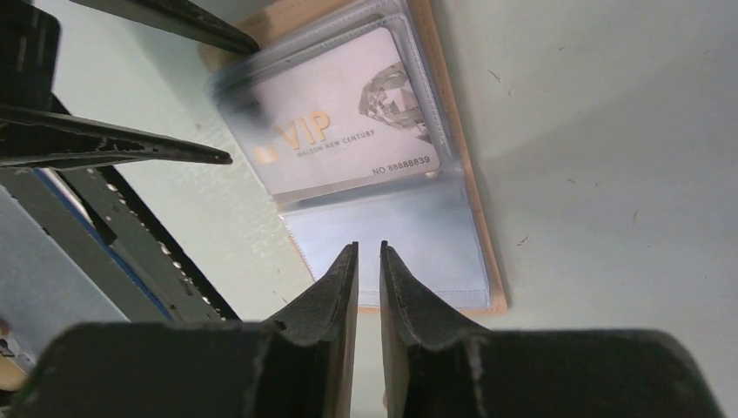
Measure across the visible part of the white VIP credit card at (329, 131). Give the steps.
Actual size ≈ 5.0 cm
Opposite edges: (302, 64), (349, 180)
Size in the image = √((349 − 302)² + (180 − 64)²) = 125 px
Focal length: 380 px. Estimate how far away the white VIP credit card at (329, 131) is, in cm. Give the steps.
Depth = focal length × actual size ÷ size in the image = 380 × 5.0 ÷ 125 = 15.2 cm
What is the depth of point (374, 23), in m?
0.12
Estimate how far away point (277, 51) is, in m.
0.15
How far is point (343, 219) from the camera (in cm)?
18.0
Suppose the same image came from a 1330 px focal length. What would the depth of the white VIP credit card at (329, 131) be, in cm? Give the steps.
Depth = focal length × actual size ÷ size in the image = 1330 × 5.0 ÷ 125 = 53.2 cm
